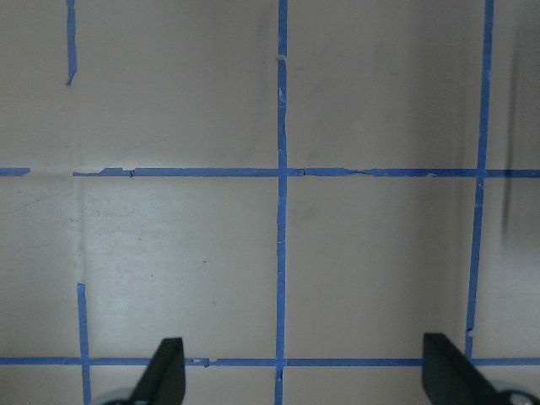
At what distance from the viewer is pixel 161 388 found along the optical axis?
117mm

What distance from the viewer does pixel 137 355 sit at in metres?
0.493

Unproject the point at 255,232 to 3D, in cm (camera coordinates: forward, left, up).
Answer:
(47.4, 1.9, -3.5)

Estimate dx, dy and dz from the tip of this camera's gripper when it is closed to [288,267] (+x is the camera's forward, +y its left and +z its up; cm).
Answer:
(31.9, -1.0, -2.0)

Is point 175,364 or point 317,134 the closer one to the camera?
point 175,364

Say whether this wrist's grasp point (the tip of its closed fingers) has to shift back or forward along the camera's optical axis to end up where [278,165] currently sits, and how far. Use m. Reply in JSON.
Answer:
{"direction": "forward", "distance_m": 0.304}

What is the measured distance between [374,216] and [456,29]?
233 millimetres

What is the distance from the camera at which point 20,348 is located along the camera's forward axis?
1.610 feet

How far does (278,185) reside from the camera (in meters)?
0.467

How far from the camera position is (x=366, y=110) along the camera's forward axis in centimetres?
45.7

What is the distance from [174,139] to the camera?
0.461m

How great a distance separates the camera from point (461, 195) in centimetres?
46.9

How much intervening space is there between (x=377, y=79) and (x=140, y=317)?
40.5 centimetres

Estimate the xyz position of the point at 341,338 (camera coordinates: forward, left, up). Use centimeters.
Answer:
(49.1, -8.8, -16.9)

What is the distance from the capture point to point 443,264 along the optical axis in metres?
0.480

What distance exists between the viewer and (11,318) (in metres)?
0.486

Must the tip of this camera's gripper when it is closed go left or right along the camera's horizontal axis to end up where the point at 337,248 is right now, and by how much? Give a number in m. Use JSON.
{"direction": "right", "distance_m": 0.068}

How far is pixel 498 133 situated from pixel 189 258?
39.7 centimetres

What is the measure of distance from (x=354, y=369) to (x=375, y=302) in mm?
91

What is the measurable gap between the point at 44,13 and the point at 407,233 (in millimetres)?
493

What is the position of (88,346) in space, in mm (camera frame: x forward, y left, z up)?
(491, 230, -179)

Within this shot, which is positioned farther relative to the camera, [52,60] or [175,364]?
[52,60]

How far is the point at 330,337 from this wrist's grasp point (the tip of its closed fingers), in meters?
0.353

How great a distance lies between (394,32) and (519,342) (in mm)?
412

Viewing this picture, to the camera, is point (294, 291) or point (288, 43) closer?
point (288, 43)
